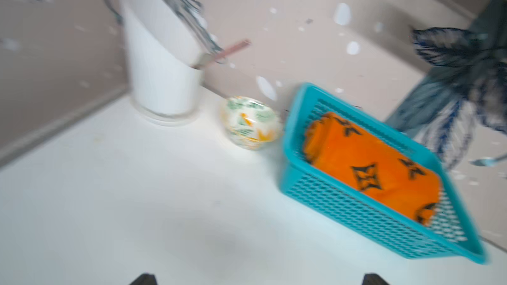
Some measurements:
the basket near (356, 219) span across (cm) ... 34.8
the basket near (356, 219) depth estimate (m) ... 0.361
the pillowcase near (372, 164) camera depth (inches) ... 15.8
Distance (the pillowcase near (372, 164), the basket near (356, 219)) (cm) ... 10.8
